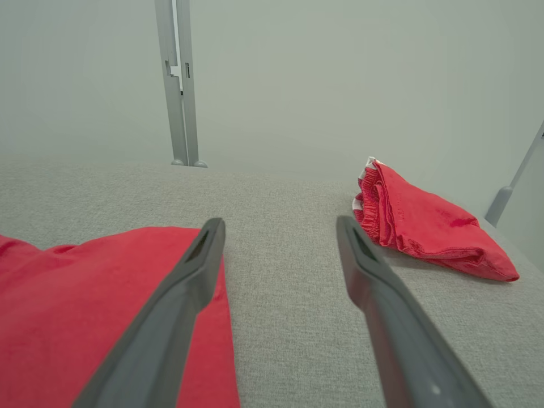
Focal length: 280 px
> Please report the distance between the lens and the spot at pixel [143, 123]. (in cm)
Approx. 78.2 cm
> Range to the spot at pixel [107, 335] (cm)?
Approx. 17.4 cm
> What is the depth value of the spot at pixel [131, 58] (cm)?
Approx. 69.9 cm
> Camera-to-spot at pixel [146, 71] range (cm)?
Approx. 71.2 cm
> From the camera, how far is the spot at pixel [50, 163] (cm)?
Approx. 45.3 cm
